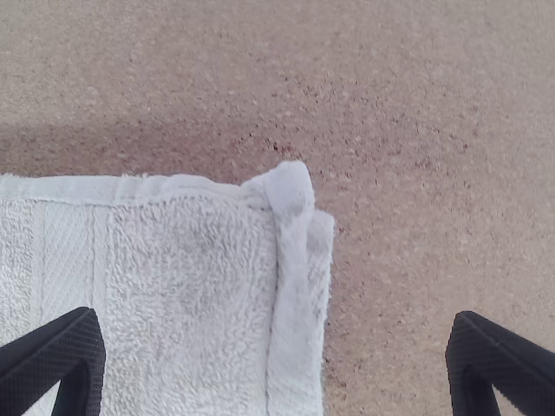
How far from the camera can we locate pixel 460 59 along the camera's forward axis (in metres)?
0.17

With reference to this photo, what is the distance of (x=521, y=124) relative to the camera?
0.17 m

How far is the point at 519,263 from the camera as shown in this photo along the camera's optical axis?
0.16m

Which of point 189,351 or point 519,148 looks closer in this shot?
point 189,351

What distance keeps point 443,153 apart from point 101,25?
5.46 inches

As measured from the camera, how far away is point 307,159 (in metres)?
0.16

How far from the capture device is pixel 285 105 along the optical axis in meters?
0.16

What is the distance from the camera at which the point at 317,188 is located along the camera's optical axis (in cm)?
15.8

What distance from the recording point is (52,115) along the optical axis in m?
0.15

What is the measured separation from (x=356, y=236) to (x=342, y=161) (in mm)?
26

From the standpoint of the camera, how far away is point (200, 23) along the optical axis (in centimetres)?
16.2

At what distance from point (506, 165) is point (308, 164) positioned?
7.8 cm

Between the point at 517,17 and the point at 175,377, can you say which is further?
the point at 517,17

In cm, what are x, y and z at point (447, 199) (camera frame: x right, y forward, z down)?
(5.8, 16.2, -0.7)

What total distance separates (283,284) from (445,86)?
0.10 meters

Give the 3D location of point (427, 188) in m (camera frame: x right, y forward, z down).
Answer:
(0.050, 0.161, -0.011)

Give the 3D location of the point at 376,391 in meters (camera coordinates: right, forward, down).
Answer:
(0.032, 0.152, 0.059)

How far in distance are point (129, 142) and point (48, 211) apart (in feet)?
0.12

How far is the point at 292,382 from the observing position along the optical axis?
5.88 inches

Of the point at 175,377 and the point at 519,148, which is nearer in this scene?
the point at 175,377

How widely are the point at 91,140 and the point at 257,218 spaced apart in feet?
0.21
